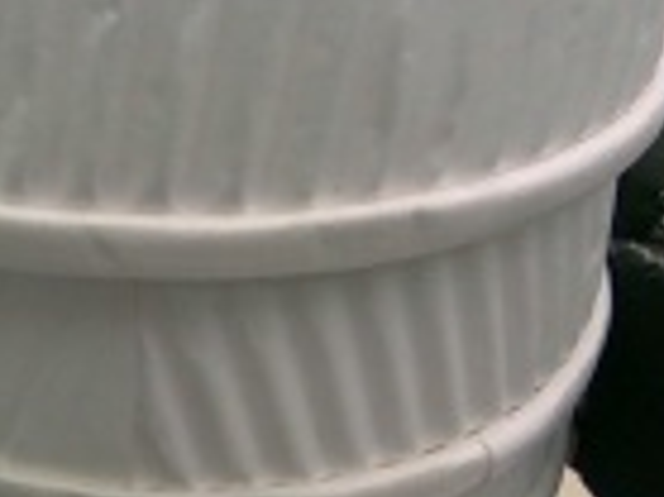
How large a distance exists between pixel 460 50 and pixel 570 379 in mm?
30

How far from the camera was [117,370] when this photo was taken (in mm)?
57

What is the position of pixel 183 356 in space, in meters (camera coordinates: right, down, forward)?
(-0.008, 0.006, 0.057)

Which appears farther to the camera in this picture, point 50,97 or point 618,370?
point 618,370

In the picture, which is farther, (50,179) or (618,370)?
(618,370)

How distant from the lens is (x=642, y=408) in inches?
3.99

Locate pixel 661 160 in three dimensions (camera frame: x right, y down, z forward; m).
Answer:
(0.536, -0.142, 1.957)

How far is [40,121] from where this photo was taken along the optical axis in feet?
0.166

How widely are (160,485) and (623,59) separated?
0.117 ft

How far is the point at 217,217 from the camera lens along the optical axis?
53 mm

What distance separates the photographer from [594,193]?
2.69 inches

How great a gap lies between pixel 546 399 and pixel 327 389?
20 millimetres

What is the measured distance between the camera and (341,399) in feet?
0.202

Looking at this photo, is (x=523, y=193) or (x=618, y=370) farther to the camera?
(x=618, y=370)

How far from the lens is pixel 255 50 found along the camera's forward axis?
0.051 metres

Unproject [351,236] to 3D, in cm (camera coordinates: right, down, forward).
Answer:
(0.1, -0.1, 5.6)

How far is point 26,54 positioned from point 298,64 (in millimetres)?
13

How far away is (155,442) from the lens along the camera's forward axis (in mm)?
59

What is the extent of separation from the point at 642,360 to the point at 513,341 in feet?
0.121

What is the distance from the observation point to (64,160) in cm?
5.1

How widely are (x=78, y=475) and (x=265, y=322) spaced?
0.015m
